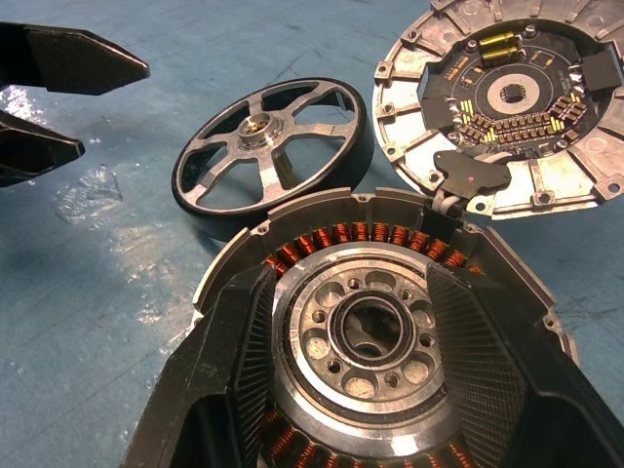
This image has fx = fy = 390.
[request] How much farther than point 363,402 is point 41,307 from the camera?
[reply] 51 mm
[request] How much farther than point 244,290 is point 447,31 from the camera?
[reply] 53 mm
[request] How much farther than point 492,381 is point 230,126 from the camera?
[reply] 113 mm
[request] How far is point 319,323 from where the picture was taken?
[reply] 107 mm
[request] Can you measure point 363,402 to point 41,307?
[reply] 126 mm
